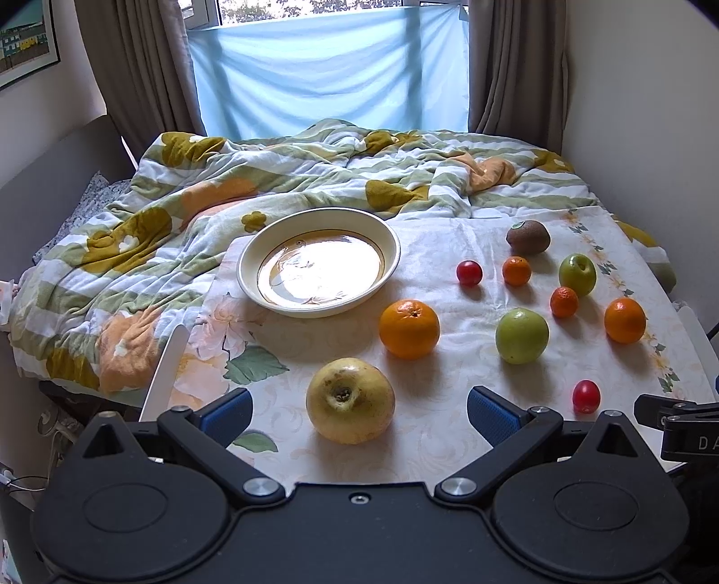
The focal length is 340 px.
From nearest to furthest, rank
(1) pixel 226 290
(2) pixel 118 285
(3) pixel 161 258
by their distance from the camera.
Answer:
(1) pixel 226 290
(2) pixel 118 285
(3) pixel 161 258

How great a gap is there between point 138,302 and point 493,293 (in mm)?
773

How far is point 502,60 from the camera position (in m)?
1.01

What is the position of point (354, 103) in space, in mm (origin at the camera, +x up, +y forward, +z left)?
(995, 1358, 27)

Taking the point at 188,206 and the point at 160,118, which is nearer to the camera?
the point at 188,206

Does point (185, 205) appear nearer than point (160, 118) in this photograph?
Yes

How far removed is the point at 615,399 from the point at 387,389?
0.24 meters

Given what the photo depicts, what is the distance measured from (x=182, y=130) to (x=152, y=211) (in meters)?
0.70

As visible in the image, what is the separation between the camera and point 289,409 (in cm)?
29.6

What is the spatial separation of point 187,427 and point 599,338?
40.1 centimetres

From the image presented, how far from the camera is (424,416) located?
0.28m

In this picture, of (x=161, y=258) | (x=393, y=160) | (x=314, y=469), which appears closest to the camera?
(x=314, y=469)

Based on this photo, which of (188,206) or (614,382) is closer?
(614,382)

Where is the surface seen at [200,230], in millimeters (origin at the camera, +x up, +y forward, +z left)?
(224, 807, 427)

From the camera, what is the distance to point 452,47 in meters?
1.14

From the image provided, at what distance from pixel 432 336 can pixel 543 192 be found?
84.9cm

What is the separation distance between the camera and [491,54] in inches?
40.48

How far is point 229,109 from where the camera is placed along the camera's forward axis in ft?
4.39

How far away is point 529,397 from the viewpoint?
0.924 feet

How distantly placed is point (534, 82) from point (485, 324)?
1.42 metres

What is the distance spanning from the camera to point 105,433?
0.07m

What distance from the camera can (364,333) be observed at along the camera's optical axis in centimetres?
34.9

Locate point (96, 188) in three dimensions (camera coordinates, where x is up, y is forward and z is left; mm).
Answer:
(525, 999, 1099)
